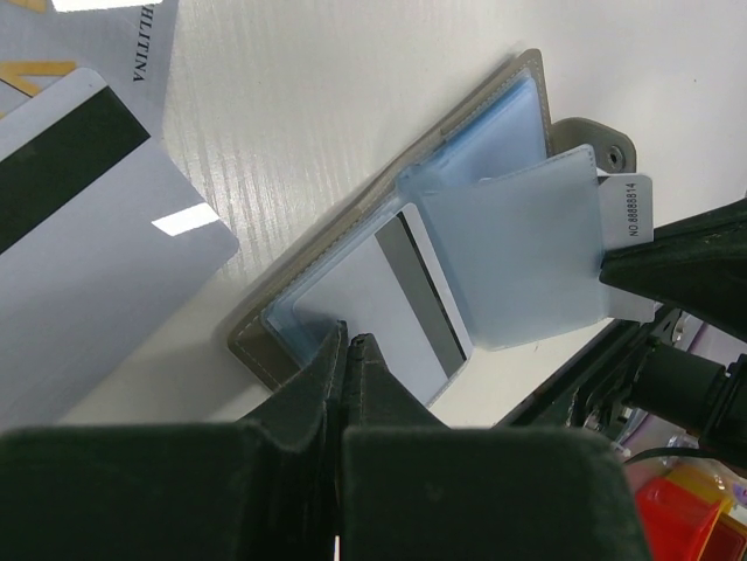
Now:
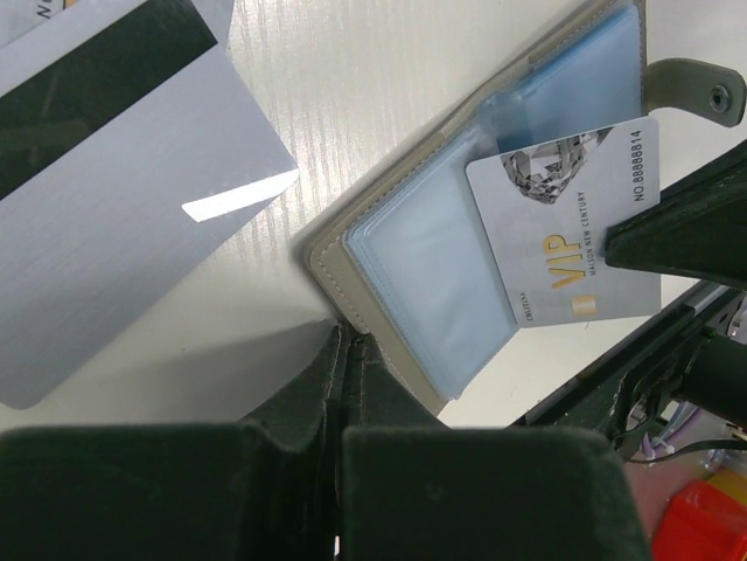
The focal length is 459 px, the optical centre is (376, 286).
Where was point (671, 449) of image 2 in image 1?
[628, 452]
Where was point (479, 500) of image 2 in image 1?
on the gripper
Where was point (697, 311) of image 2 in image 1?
[642, 323]
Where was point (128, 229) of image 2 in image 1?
[72, 315]
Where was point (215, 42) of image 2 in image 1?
[148, 136]
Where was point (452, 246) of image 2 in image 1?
[394, 295]
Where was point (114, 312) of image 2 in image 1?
[61, 393]
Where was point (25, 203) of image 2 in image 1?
out of view
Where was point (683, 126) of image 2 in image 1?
hidden
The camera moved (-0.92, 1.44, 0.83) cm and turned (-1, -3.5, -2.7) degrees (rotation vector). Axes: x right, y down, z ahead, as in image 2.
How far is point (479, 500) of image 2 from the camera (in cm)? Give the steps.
Match in image 1: it moves with the camera, so can't triangulate
Estimated depth ≈ 3.1 cm
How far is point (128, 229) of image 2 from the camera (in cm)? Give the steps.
Match in image 1: (72, 315)
Lens distortion: small
Without the rotation = (72, 315) rotated by (1, 3.5, 2.7) degrees = (110, 293)
Disparity in y = 293 - 229 = 64 px
Pixels from centre = 293 - 286 = 7 px
Depth = (focal length × move down - pixels from centre × move ahead) / disparity = (459 × 1.44 - 7 × 0.83) / 64 = (660.96 - 5.81) / 64 = 655.15 / 64 = 10.2 cm
